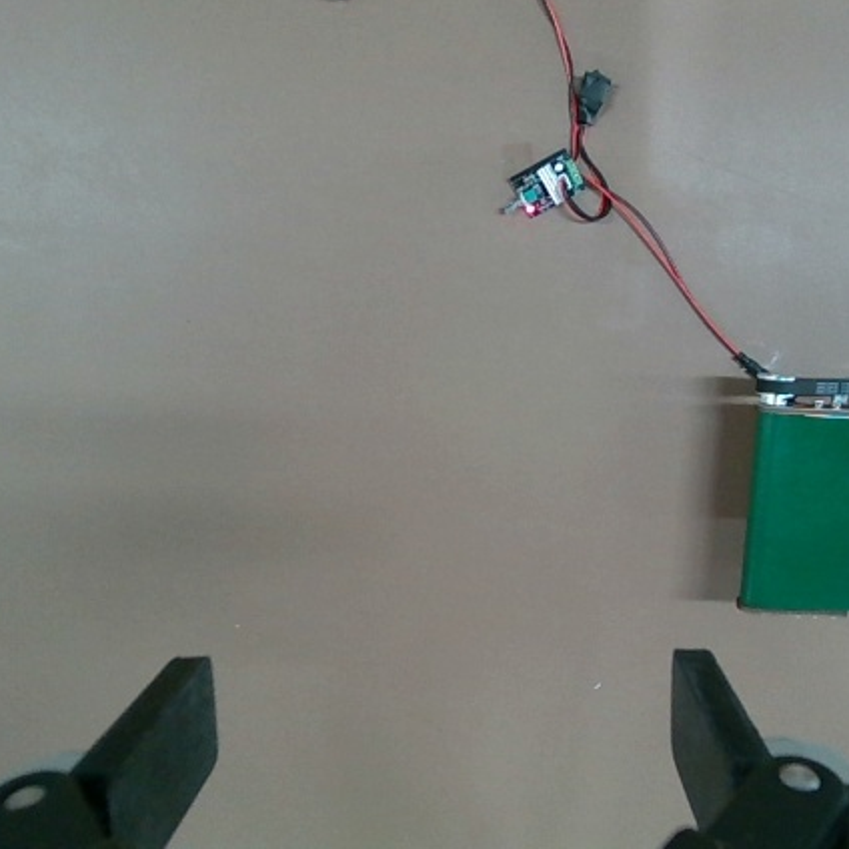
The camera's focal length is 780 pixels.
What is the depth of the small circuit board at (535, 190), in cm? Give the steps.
True size ~ 6.4 cm
Edge pixels: (504, 208), (577, 167)
Size in the image = sqrt((577 - 504)**2 + (208 - 167)**2) = 84 px
Depth = focal length * true size / size in the image = 780 * 6.4 / 84 = 59.4 cm
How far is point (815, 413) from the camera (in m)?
0.569
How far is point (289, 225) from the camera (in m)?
0.601
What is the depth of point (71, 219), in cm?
59.3
